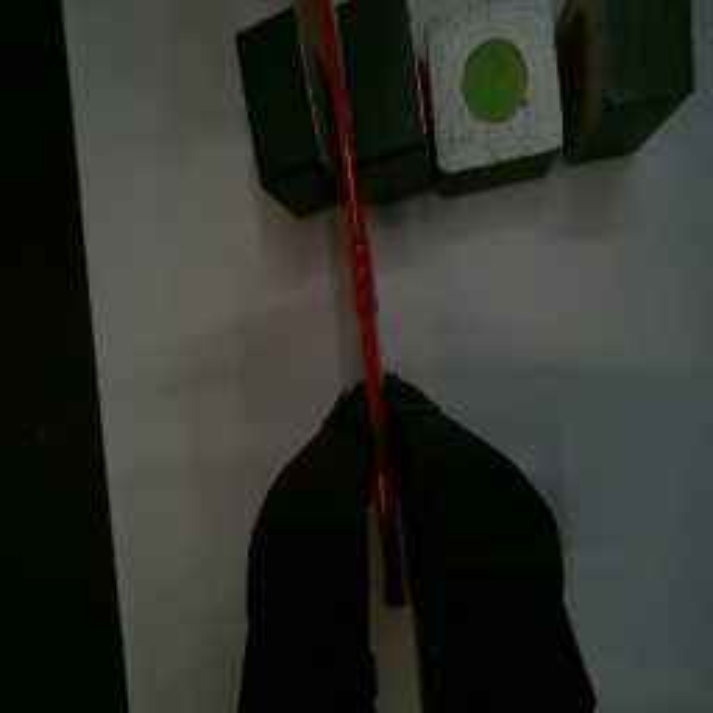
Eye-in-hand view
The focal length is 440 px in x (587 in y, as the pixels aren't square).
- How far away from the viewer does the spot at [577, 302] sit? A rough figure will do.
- Depth: 149 mm.
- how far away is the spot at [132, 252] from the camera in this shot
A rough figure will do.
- About 182 mm.
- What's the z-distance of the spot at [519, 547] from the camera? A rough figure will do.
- Its depth is about 72 mm.
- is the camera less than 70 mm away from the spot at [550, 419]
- No.
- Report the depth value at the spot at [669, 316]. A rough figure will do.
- It's roughly 143 mm from the lens.
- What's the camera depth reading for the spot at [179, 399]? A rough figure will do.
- Somewhere near 179 mm.
